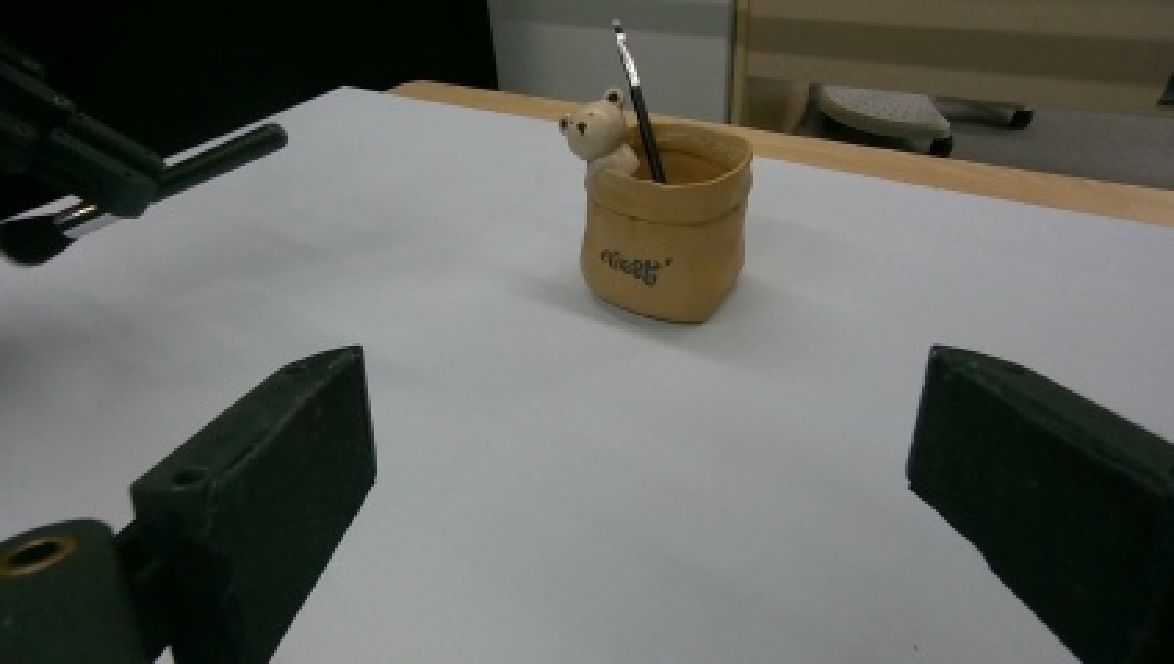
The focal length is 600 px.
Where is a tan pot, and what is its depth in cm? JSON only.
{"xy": [663, 258], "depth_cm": 27.7}
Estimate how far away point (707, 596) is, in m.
0.195
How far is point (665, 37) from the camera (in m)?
1.485
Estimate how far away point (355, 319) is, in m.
0.330
